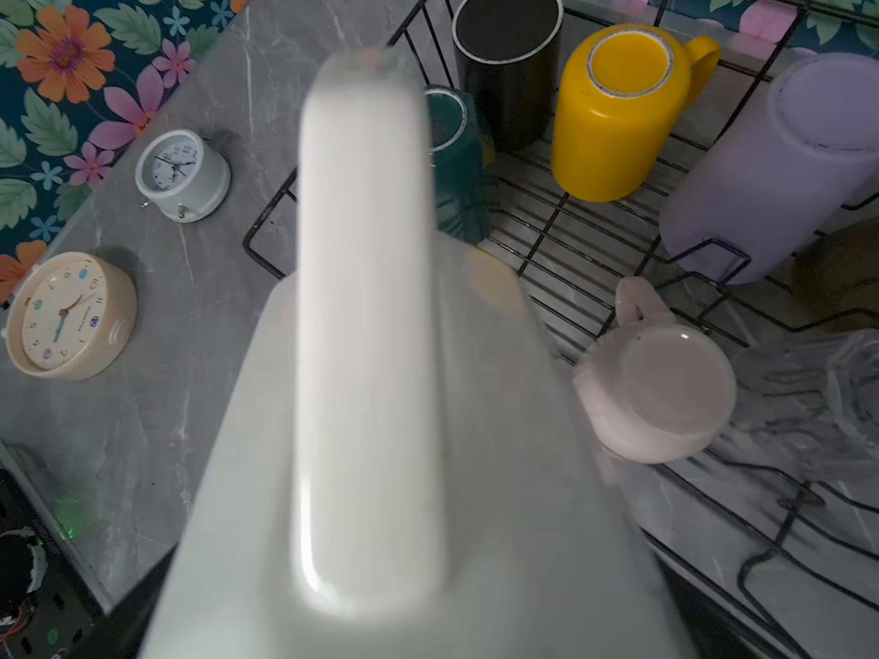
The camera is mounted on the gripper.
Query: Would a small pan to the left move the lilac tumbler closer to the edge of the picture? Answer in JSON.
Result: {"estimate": "yes"}
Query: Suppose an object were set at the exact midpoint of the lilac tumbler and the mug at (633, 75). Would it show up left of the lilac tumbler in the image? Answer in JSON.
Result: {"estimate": "yes"}
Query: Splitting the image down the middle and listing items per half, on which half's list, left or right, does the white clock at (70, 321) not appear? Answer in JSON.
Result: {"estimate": "right"}
